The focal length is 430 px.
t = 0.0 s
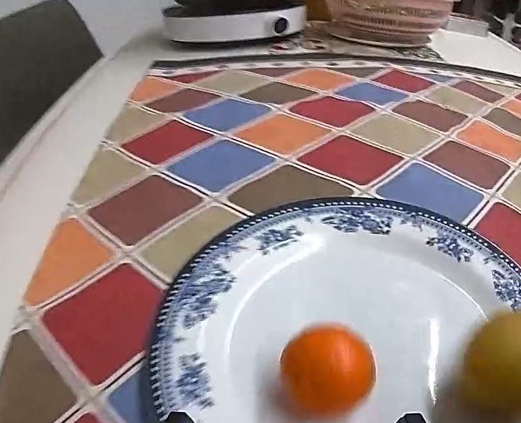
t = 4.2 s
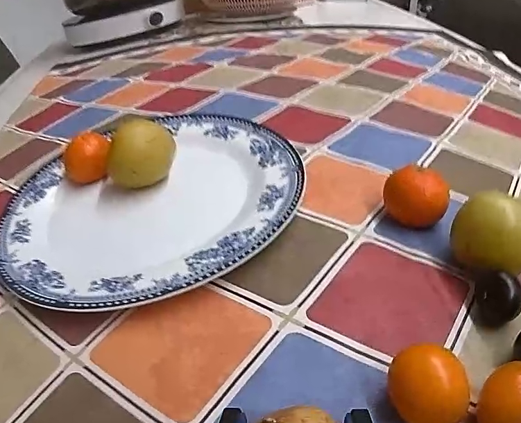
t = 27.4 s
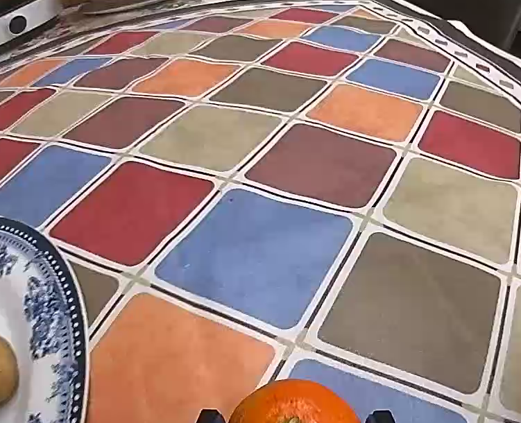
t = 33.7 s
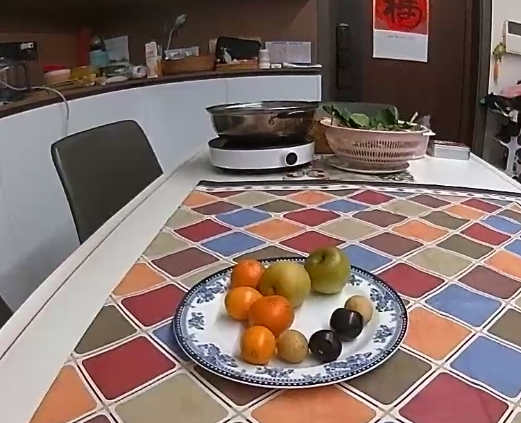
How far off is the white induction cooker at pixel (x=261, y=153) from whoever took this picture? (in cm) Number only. 91.5
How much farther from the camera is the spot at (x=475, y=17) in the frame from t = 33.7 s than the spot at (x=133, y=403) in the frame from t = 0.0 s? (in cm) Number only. 196.6
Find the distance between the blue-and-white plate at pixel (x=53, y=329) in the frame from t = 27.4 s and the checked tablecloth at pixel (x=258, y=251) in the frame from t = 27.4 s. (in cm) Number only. 9.2
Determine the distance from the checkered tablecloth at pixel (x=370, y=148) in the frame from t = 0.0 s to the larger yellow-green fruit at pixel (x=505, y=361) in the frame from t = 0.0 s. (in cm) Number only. 24.9
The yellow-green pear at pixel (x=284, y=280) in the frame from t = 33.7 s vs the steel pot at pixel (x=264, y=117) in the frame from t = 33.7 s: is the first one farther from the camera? no
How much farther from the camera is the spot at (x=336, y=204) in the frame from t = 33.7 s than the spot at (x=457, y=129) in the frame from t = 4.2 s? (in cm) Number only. 35.6
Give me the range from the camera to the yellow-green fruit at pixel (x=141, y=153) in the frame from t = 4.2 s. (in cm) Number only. 27.7
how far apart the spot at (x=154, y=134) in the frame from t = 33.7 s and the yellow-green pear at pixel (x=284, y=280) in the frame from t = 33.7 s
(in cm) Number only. 188.7
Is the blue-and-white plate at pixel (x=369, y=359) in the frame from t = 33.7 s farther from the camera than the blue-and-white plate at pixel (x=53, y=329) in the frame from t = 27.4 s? yes
